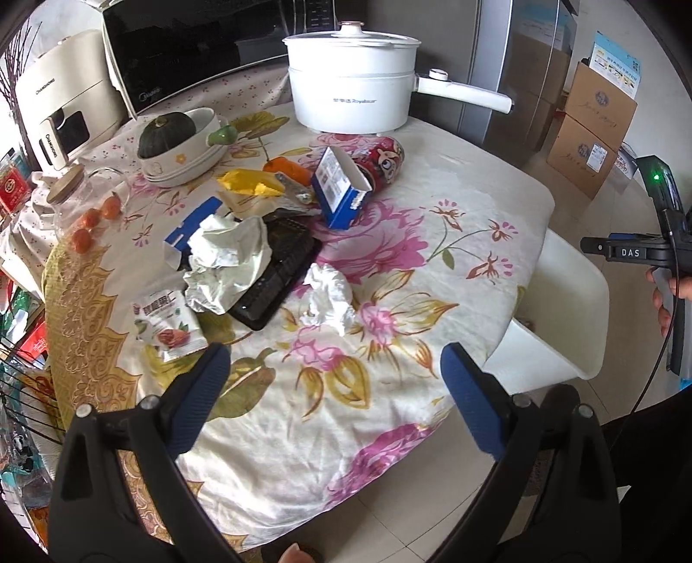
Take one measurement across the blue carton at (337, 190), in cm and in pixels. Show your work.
Physical size ≈ 6.9 cm
Edges: (323, 216), (353, 161)
Apparent size = √((353 - 323)² + (216 - 161)²) = 63 px
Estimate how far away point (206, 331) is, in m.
0.231
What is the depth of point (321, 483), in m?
0.156
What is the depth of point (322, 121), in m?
0.385
